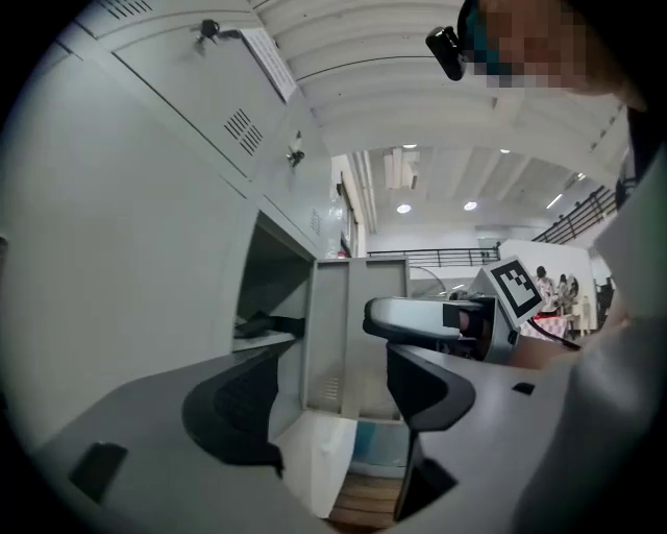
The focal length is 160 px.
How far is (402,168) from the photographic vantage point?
4130 mm

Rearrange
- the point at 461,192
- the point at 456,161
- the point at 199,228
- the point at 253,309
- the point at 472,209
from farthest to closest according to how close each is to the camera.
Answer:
the point at 472,209 → the point at 461,192 → the point at 456,161 → the point at 253,309 → the point at 199,228

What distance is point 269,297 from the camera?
51.9 centimetres

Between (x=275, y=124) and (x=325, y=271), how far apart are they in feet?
1.235

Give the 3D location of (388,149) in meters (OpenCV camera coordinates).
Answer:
(1.572, -3.305, 3.666)

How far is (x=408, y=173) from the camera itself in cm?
422.1

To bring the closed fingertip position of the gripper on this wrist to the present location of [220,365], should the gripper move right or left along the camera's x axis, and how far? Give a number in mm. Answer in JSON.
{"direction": "left", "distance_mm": 68}

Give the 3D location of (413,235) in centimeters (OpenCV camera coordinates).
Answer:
(336.3, -135.3, 603.6)

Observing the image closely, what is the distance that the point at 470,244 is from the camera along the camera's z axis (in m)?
5.083

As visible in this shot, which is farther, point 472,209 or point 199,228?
point 472,209

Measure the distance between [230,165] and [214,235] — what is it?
10.3 centimetres

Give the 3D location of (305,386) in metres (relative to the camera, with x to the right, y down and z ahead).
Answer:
(-0.068, 0.311, 0.354)

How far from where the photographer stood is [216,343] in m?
0.150

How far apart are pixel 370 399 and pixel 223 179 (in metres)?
0.513

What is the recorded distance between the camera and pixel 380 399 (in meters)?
0.305

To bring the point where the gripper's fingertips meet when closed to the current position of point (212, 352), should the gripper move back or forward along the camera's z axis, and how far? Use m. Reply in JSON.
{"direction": "forward", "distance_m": 0.032}

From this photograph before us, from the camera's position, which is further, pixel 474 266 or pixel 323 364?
pixel 474 266

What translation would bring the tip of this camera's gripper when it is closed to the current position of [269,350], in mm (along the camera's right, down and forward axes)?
(-52, 6, -9)

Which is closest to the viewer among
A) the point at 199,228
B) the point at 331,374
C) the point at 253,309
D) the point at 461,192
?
the point at 199,228

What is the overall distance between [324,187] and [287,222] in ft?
0.965

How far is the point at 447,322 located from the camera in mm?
105

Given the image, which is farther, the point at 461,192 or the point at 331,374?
the point at 461,192

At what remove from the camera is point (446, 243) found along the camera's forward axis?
17.863 ft

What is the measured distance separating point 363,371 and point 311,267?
31.0cm

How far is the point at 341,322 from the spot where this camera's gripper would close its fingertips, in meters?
0.290

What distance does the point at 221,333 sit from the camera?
159mm

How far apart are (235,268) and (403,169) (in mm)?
5507
